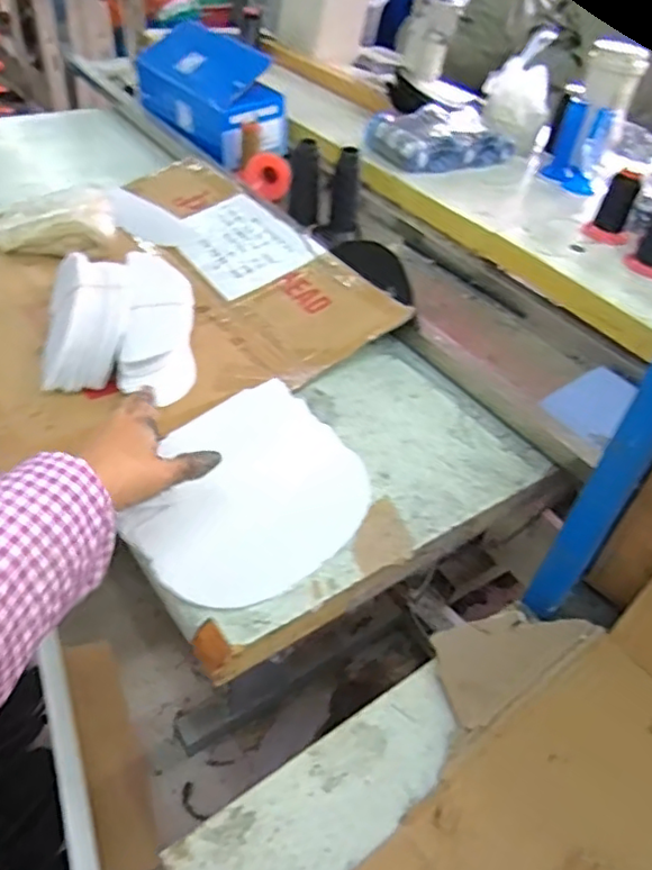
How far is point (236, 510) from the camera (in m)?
0.587
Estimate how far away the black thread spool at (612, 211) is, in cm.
90.6
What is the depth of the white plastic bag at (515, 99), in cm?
115.8
